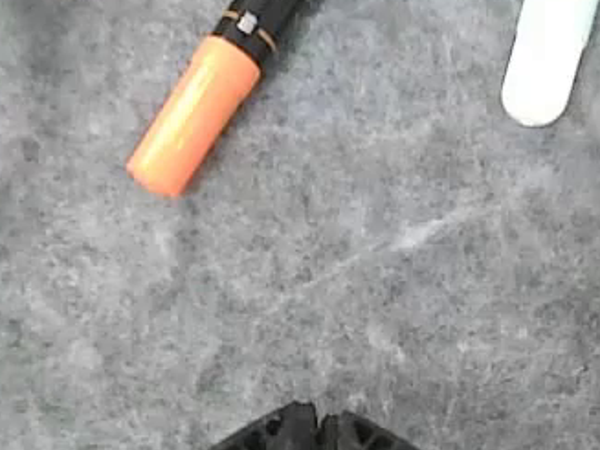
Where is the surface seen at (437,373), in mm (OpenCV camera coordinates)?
(23, 25, 138)

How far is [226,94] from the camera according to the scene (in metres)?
0.144

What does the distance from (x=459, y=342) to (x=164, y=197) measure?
2.22 inches

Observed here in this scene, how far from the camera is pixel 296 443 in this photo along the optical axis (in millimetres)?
117

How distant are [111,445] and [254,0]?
0.078m

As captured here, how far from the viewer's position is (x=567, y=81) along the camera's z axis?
146 mm

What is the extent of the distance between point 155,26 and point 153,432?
69mm

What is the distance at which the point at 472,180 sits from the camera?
14.4 centimetres

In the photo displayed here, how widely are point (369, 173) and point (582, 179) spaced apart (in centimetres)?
3.8

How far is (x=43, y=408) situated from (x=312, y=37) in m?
0.078

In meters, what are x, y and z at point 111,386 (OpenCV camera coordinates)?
(-0.031, 0.027, 0.138)

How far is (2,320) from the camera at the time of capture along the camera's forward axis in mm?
140

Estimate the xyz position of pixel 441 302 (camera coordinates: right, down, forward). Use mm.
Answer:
(24, 13, 140)

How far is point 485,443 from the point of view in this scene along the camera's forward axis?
13.5 centimetres

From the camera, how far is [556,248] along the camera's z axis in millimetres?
142

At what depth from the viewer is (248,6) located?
145mm

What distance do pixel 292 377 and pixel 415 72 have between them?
0.058 metres

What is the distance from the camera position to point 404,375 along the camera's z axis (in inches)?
5.43
